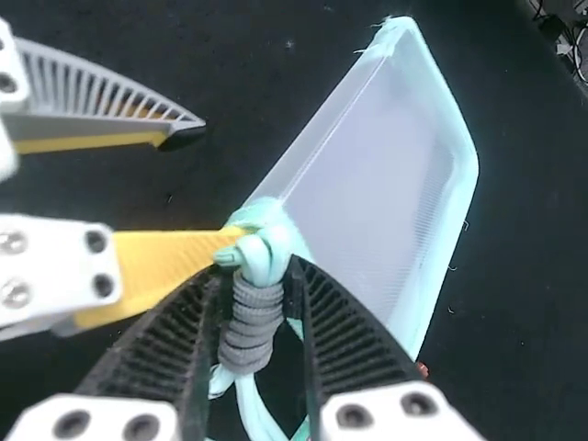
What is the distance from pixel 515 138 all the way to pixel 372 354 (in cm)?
31.0

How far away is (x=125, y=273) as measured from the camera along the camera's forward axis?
10.7cm

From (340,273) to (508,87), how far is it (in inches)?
8.58

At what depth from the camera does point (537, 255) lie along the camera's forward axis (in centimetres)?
32.6

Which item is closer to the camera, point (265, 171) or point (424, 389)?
point (424, 389)

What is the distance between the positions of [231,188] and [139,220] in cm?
6.1

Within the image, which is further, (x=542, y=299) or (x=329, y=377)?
(x=542, y=299)

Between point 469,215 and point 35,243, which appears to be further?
point 469,215

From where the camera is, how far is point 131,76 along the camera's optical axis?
0.270 metres

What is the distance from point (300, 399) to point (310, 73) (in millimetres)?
223

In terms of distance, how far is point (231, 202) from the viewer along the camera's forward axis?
0.902 feet

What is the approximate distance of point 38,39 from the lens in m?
0.260

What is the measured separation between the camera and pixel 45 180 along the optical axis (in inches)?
9.88

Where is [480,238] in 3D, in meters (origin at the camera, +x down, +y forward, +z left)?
(0.018, 0.316, -0.144)

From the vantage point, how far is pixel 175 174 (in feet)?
0.881

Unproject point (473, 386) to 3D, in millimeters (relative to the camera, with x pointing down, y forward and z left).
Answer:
(123, 300, -132)

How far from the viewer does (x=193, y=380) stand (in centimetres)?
8.5
